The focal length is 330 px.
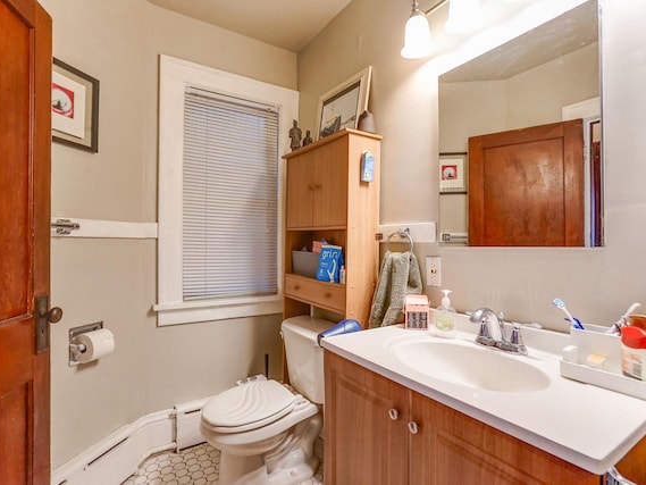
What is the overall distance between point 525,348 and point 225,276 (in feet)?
5.30

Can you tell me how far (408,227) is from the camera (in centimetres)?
144

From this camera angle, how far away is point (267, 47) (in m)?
2.19

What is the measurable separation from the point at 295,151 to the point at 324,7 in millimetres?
834

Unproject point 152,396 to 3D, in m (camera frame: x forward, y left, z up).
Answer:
(1.79, 0.94, -0.85)

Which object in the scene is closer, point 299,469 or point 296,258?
point 299,469

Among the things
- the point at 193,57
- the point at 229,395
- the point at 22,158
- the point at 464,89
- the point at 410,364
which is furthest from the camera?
the point at 193,57

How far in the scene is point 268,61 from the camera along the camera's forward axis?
86.6 inches

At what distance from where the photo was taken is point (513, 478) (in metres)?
0.61

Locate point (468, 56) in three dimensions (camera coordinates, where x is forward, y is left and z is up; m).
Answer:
(1.24, -0.55, 0.70)

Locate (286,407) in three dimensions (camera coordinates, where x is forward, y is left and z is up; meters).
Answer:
(1.46, 0.16, -0.73)

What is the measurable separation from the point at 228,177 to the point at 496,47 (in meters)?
1.53

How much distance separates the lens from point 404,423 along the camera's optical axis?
2.72 feet

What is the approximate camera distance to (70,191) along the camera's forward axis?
139 centimetres

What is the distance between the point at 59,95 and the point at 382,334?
160 cm

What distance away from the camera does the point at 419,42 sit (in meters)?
1.30

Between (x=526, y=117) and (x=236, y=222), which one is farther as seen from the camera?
(x=236, y=222)

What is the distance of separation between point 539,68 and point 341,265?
3.45 feet

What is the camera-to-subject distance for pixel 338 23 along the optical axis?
191 centimetres

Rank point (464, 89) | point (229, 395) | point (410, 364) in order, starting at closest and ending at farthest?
point (410, 364)
point (464, 89)
point (229, 395)

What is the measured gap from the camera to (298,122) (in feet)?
7.52

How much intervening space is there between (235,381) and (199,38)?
211 centimetres

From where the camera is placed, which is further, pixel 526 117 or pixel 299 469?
pixel 299 469
